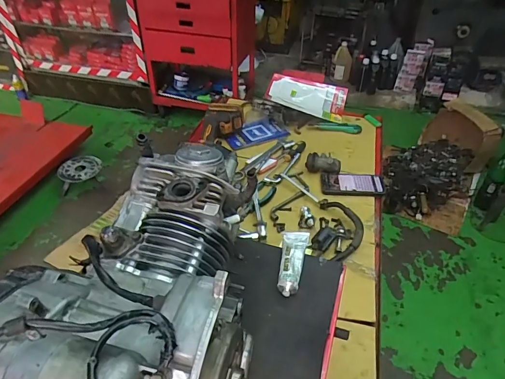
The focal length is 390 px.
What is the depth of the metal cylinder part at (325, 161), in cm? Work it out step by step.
Opposite edges: (305, 161), (340, 167)
Physical span across the view ≈ 10.1 cm
Span in pixels = √((340 - 305)² + (167 - 161)²) = 36 px
Depth = focal length · physical span / span in pixels = 390 · 10.1 / 36 = 109.4 cm
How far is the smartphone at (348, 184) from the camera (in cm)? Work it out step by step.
Opposite edges: (320, 183), (383, 185)
Physical span across the view ≈ 16.8 cm
Span in pixels = √((383 - 320)² + (185 - 183)²) = 63 px
Depth = focal length · physical span / span in pixels = 390 · 16.8 / 63 = 104.0 cm
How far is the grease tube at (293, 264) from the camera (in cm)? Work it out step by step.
Opposite edges: (297, 231), (289, 297)
Physical span across the view ≈ 10.5 cm
Span in pixels = √((297 - 289)² + (297 - 231)²) = 66 px
Depth = focal length · physical span / span in pixels = 390 · 10.5 / 66 = 62.0 cm
